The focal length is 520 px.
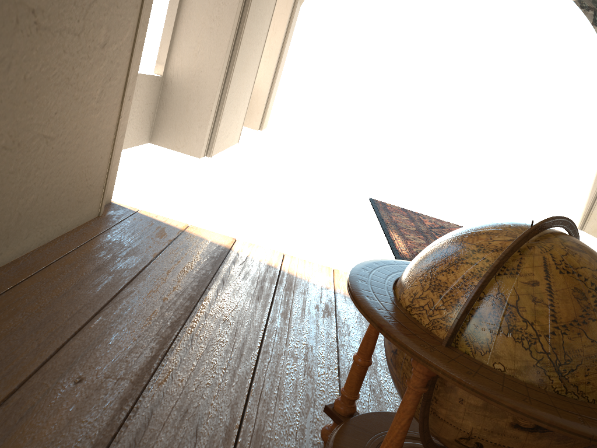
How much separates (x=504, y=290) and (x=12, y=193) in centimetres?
288

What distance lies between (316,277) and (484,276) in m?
3.34

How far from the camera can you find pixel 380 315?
66.3 inches

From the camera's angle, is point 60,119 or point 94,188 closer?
point 60,119

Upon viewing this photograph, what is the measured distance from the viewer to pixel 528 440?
159cm

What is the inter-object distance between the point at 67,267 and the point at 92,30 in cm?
163

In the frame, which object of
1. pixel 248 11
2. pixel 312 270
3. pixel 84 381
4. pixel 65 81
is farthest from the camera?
pixel 248 11

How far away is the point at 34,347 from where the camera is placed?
261 centimetres

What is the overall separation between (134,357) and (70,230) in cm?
183

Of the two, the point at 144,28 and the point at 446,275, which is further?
the point at 144,28

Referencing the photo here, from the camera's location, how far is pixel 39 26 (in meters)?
2.91

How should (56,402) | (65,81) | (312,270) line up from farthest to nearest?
(312,270) > (65,81) > (56,402)

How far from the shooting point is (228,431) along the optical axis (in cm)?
244

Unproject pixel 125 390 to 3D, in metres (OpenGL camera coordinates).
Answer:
(-0.84, -0.75, -2.50)

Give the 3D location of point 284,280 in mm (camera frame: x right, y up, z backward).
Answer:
(-121, -410, -4554)

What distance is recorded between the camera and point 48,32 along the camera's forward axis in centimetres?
302

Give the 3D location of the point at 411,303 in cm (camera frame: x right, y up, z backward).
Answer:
(40, -24, -181)

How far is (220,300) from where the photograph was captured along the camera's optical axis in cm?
378

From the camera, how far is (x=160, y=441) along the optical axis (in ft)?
7.37

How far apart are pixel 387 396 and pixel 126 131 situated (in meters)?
5.98

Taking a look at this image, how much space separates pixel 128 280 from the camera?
364 cm

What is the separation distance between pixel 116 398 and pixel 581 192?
1876 centimetres
